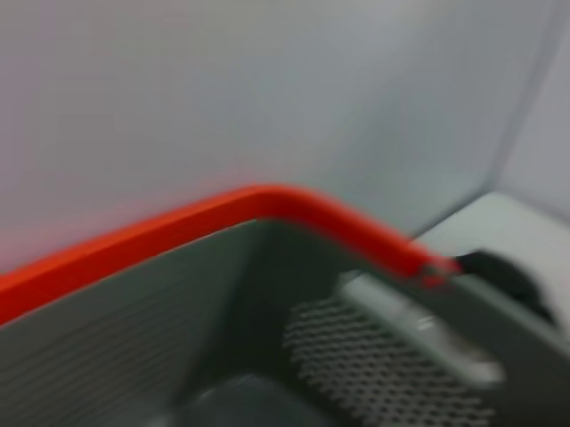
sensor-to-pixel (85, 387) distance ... 33.8 centimeters
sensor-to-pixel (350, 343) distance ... 40.4 centimeters
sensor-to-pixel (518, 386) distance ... 32.8 centimeters
